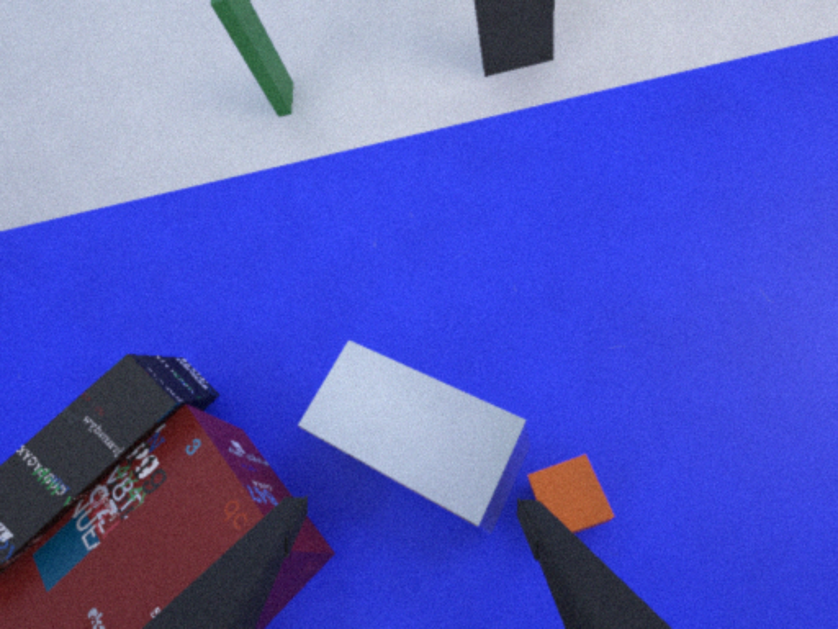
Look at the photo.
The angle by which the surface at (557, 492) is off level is 0°.
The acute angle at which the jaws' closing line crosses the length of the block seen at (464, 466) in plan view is 28°.
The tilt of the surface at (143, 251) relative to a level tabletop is 0°.
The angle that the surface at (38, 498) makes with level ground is 28°.
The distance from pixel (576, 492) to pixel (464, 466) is 5.0 cm.
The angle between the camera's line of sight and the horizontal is 61°.
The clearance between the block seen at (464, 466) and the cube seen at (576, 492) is 0.7 cm.
